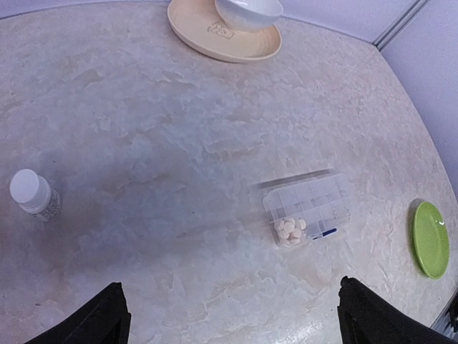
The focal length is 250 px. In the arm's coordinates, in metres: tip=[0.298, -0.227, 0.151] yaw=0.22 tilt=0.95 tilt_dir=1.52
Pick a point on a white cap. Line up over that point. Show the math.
White cap: at (32, 194)
Going straight down, the gripper lands at: (180, 290)
Error right in the picture ≈ -0.130 m
Error up in the picture ≈ 0.059 m
Picture right, in the arm's axes = (cos(yaw), sin(yaw)) = (cos(0.22), sin(0.22)) = (0.976, 0.218)
Picture up, in the arm's axes = (-sin(yaw), cos(yaw)) = (-0.218, 0.976)
Move = error right · picture right + error up · picture up = -0.130 · (0.976, 0.218) + 0.059 · (-0.218, 0.976) = (-0.140, 0.029) m
New position = tip + move = (0.298, -0.227) + (-0.140, 0.029) = (0.158, -0.198) m
Distance to move = √((-0.140)² + 0.029²) = 0.143 m
Lined up before moving (within 0.02 m)? 0.143 ≥ 0.02, so no
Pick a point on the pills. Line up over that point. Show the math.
Pills: at (290, 229)
Going straight down, the gripper lands at: (180, 290)
Error right in the picture ≈ 0.122 m
Error up in the picture ≈ 0.065 m
Picture right, in the arm's axes = (cos(yaw), sin(yaw)) = (cos(0.22), sin(0.22)) = (0.976, 0.218)
Picture up, in the arm's axes = (-sin(yaw), cos(yaw)) = (-0.218, 0.976)
Move = error right · picture right + error up · picture up = 0.122 · (0.976, 0.218) + 0.065 · (-0.218, 0.976) = (0.105, 0.090) m
New position = tip + move = (0.298, -0.227) + (0.105, 0.090) = (0.403, -0.137) m
Distance to move = √(0.105² + 0.090²) = 0.138 m
Lined up before moving (within 0.02 m)? 0.138 ≥ 0.02, so no
